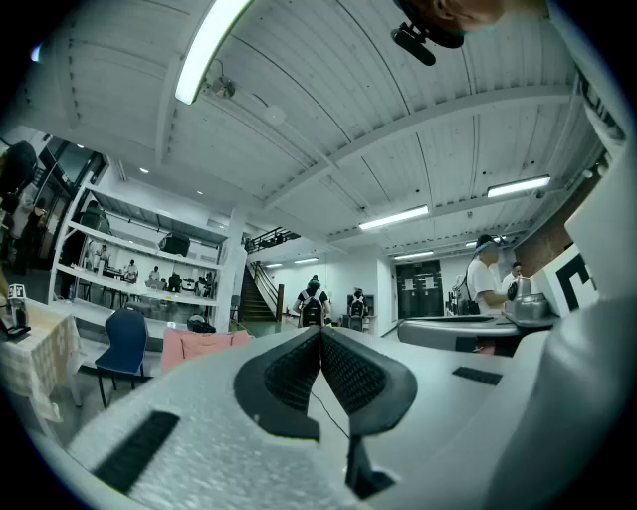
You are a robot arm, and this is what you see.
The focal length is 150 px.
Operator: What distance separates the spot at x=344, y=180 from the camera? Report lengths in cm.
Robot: 205.8 centimetres
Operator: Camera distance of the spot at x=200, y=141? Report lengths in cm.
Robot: 133.0 centimetres
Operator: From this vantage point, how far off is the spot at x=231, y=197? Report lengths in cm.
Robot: 219.4 centimetres
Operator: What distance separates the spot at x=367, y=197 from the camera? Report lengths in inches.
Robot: 94.2 inches
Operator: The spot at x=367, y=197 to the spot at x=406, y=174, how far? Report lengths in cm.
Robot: 73.6 centimetres
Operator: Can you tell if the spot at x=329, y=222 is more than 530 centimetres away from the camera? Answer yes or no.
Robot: no
